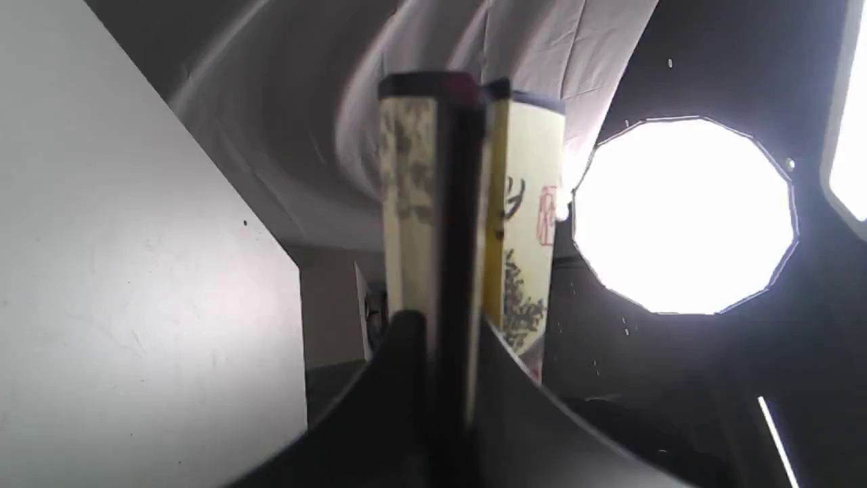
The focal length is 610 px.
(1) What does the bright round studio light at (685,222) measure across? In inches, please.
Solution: Roughly 33.1in.
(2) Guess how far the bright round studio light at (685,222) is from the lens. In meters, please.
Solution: I'd say 2.490m.
